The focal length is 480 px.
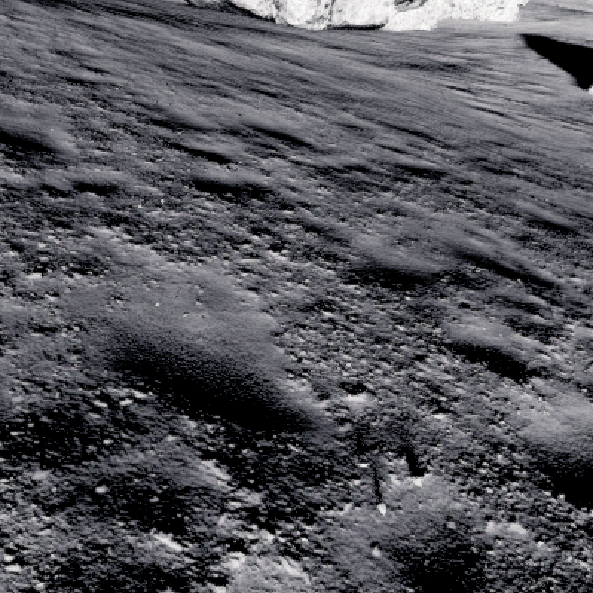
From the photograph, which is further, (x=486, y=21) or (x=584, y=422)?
(x=486, y=21)

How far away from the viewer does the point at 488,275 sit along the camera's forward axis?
5421mm

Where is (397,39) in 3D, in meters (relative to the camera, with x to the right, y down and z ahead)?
(6.25, -16.12, 28.97)

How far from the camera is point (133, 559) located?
2045 mm

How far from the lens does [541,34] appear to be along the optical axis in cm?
3379

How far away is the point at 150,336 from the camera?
10.2ft

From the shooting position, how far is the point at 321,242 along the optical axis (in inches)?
194

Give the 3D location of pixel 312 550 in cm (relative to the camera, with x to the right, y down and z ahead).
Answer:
(6, 114, 233)

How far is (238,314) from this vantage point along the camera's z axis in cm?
356

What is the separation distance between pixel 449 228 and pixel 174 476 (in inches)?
197

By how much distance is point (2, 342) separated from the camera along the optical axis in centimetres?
269

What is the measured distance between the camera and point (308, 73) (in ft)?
44.8

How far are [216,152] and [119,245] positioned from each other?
294 cm

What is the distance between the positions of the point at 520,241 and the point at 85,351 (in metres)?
5.78

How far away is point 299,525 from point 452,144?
9.82 meters

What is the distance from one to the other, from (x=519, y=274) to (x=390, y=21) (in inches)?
1358

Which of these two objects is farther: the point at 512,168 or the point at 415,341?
the point at 512,168

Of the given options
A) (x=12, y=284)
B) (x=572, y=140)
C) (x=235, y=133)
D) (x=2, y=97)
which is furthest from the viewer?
(x=572, y=140)

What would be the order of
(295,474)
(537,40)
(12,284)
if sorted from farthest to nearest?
1. (537,40)
2. (12,284)
3. (295,474)

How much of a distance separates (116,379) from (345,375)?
152 centimetres

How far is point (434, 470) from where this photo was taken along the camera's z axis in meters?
2.97

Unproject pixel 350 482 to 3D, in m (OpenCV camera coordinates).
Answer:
(0.27, 0.97, 2.70)

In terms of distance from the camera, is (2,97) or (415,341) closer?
(415,341)
